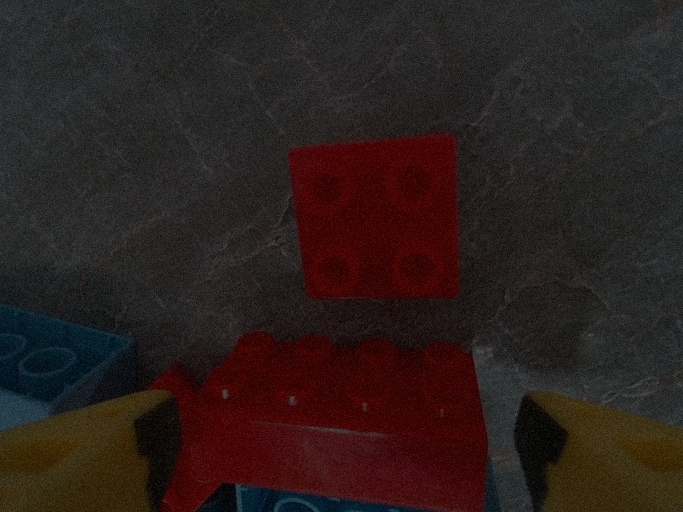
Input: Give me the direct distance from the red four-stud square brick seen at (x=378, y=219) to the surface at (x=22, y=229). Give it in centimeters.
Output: 11 centimeters.
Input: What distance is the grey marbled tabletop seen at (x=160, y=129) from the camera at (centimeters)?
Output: 10 centimeters.
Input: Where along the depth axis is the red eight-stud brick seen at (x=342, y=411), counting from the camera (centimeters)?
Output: 9 centimeters.
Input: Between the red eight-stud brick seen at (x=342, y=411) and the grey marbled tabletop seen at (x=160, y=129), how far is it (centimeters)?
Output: 8 centimeters.
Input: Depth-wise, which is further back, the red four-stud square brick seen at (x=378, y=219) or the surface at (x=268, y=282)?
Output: The surface at (x=268, y=282).
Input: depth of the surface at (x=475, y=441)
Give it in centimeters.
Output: 8 centimeters.
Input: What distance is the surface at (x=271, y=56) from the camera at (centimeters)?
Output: 9 centimeters.
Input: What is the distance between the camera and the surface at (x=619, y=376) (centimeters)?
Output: 10 centimeters.
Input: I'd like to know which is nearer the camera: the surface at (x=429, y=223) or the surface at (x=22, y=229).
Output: The surface at (x=429, y=223).
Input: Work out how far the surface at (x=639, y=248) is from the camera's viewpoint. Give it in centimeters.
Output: 9 centimeters.
